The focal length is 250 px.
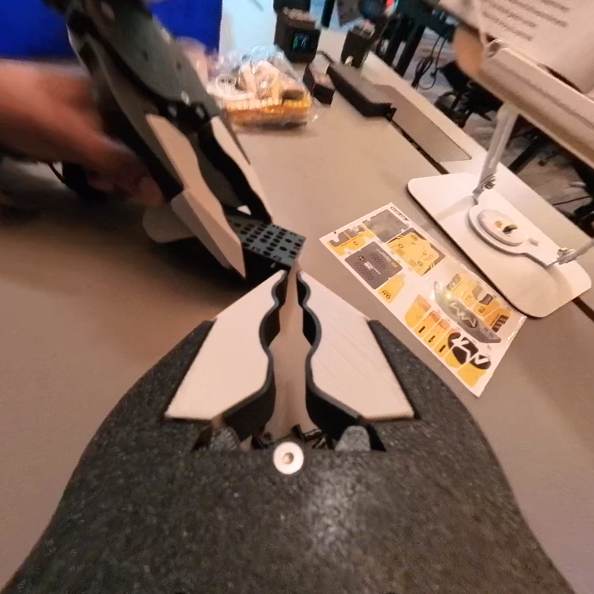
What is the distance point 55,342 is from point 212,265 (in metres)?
0.11

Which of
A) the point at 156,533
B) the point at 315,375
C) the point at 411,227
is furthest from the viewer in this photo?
the point at 411,227

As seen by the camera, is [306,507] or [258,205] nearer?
[306,507]

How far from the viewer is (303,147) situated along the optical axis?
337mm

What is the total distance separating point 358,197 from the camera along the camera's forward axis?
1.009 ft

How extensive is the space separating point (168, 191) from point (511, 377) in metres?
0.30

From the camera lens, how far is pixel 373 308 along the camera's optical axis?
226 mm

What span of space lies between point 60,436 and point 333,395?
0.517 ft

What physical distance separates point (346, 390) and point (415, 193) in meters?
0.34

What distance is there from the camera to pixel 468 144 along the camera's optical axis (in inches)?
18.52

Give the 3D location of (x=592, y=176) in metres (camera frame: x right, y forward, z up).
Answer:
(1.623, 1.397, 0.665)

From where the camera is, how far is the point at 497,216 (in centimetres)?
33.4

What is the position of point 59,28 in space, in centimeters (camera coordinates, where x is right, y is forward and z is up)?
(-26.9, 28.6, 30.5)

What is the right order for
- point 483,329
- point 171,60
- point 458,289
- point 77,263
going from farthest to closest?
1. point 458,289
2. point 483,329
3. point 77,263
4. point 171,60

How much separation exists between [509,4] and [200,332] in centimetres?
36.8

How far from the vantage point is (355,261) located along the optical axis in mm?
251

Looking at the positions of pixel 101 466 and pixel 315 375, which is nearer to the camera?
pixel 101 466

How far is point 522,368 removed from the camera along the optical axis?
22.9cm

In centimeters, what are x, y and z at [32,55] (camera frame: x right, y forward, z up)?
(-30.9, 29.6, 28.3)

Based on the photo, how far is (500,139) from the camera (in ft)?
0.96

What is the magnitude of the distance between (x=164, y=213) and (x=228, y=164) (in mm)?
65

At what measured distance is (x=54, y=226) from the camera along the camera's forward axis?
0.20 meters

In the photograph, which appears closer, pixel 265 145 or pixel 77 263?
pixel 77 263
